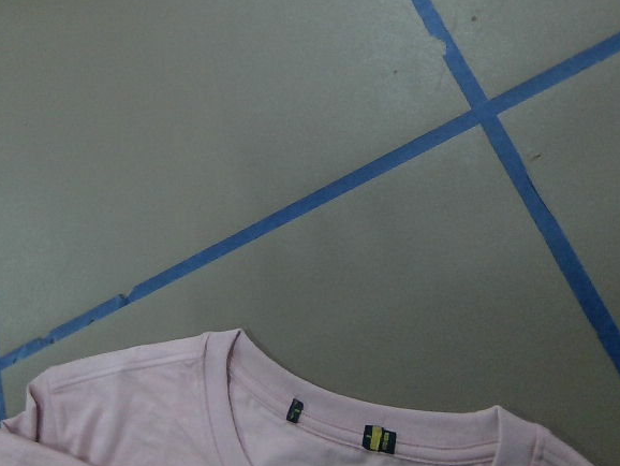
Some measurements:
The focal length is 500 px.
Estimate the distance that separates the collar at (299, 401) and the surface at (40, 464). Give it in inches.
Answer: 8 in.
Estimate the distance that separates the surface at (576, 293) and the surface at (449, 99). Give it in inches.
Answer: 5 in.
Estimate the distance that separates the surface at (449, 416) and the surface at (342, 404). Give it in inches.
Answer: 2 in.
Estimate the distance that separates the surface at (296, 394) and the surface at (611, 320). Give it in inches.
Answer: 7 in.
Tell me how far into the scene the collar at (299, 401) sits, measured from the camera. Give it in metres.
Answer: 0.29 m.
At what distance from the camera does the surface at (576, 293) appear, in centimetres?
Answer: 25 cm.
